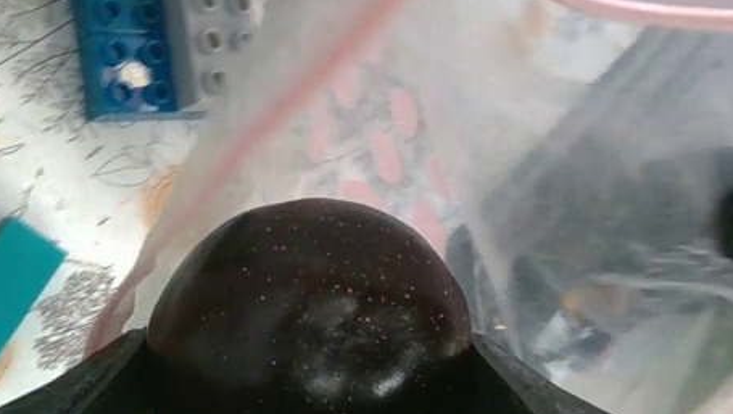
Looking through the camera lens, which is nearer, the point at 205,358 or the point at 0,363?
the point at 205,358

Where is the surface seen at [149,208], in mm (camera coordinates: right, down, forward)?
(-95, 1, 295)

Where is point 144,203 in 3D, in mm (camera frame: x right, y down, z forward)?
(-96, -1, 294)

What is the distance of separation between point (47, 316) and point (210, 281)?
176 mm

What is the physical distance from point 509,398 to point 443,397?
0.016 meters

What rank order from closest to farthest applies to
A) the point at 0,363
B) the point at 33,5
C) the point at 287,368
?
the point at 287,368 < the point at 0,363 < the point at 33,5

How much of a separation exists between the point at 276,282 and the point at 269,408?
21 mm

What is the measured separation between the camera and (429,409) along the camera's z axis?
0.391ft

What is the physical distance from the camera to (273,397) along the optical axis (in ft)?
0.362

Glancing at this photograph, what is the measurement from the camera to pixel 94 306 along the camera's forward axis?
27.5 centimetres

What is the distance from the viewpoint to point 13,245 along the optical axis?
24.7 centimetres

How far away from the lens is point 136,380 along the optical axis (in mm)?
122

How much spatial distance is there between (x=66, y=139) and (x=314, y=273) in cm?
19.7

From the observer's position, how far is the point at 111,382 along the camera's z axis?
108 mm

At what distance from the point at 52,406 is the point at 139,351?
0.031m

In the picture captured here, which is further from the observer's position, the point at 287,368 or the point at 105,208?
the point at 105,208

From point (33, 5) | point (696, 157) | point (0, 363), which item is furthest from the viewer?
point (33, 5)

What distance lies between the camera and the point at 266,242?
123 mm

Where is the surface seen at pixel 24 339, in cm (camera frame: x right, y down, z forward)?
(-13.3, 5.1, 25.6)

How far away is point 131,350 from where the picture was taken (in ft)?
0.403

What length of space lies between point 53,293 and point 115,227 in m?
0.037

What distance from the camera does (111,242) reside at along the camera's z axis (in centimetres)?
28.3

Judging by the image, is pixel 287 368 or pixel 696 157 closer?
pixel 287 368
